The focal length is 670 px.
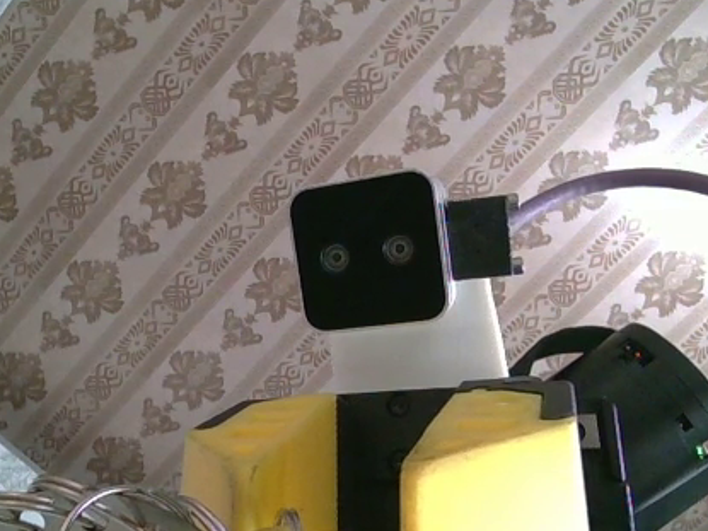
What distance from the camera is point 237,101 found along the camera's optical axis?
0.645 m

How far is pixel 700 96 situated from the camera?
66.3 cm

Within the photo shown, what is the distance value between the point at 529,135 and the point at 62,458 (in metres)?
0.594

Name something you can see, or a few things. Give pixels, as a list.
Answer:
- top ring (297, 530)

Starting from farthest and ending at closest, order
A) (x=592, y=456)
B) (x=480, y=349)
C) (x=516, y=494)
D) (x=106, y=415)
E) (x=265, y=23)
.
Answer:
(x=106, y=415) > (x=265, y=23) > (x=480, y=349) > (x=592, y=456) > (x=516, y=494)

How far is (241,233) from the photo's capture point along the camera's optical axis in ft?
2.182

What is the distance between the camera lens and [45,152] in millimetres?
644

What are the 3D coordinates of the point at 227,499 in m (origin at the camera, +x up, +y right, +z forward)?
(-0.037, -0.020, 0.102)

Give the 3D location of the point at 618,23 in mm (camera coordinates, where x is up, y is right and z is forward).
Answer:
(219, 239, 649)

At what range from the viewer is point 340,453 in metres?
0.175

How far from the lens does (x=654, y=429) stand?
0.752 ft

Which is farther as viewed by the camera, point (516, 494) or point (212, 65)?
point (212, 65)

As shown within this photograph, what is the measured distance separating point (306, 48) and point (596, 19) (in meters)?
0.266

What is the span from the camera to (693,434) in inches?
9.06

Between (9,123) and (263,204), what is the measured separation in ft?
0.868

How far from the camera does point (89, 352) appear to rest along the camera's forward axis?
2.226 feet

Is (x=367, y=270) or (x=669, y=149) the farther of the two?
(x=669, y=149)

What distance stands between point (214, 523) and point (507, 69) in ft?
2.012
